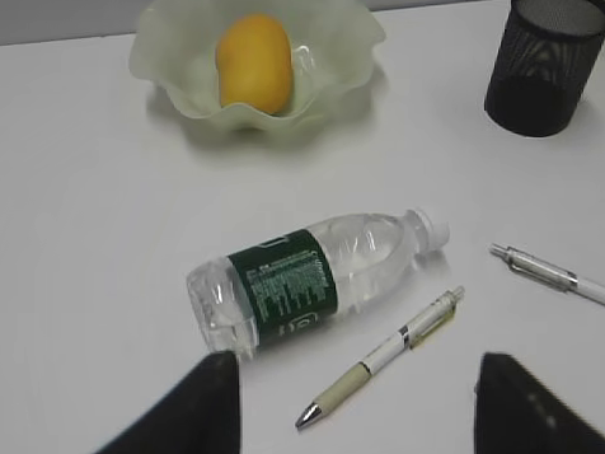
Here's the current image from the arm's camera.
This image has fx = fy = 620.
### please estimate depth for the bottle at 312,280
377 mm

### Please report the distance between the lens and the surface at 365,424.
370 mm

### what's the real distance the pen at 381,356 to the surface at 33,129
356 mm

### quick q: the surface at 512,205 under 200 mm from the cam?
no

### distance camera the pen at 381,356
390 mm

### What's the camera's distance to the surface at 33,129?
546 mm

